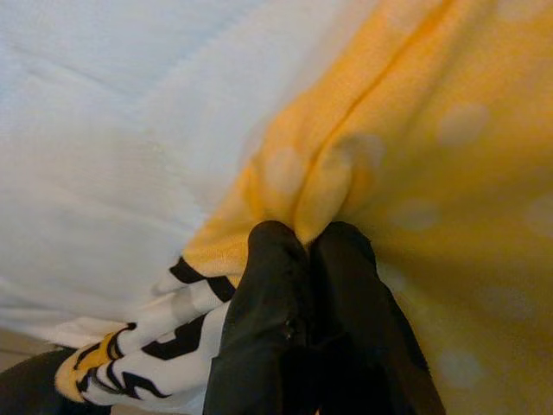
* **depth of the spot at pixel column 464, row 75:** 7 cm.
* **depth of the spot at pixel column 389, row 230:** 9 cm.
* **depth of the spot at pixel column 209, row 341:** 11 cm.
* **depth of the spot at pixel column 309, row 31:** 9 cm.
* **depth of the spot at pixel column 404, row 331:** 6 cm.
